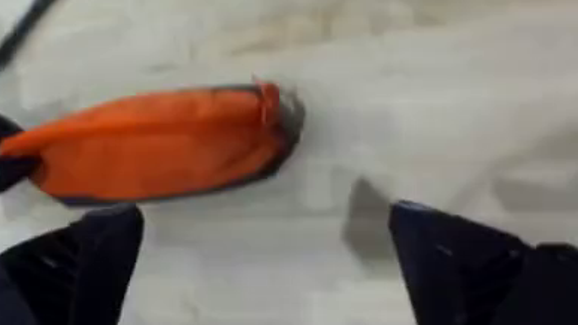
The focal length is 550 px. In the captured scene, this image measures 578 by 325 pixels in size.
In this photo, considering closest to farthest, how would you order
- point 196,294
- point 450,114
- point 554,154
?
1. point 554,154
2. point 450,114
3. point 196,294

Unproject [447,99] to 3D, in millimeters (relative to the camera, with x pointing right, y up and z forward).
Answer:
(111, 44, 391)

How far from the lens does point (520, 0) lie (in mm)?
379

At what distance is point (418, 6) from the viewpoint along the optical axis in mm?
402

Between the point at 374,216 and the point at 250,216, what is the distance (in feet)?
0.327

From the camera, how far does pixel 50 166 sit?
1.361 feet

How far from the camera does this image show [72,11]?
510 mm

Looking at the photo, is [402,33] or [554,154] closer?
[554,154]

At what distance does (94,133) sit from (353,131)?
0.187 metres

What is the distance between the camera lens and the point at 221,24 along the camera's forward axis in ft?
1.494

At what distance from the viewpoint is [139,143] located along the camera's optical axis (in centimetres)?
38.0

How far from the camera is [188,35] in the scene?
465 millimetres

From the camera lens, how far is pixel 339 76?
41.8 centimetres

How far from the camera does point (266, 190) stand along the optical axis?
43.4 cm

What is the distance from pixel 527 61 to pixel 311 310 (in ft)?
0.770

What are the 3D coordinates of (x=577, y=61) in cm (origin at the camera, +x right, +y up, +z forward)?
(18.6, 6.5, 36.5)

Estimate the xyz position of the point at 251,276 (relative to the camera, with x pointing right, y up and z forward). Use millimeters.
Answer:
(-30, -92, 436)

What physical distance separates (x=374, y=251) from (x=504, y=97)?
0.139 meters

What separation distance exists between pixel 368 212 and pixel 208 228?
13.4 cm

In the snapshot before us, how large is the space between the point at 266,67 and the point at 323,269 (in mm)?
165

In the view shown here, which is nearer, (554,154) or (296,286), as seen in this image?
(554,154)

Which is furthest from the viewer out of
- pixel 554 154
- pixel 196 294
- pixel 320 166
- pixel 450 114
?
pixel 196 294

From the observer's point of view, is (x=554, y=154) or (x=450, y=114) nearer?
(x=554, y=154)
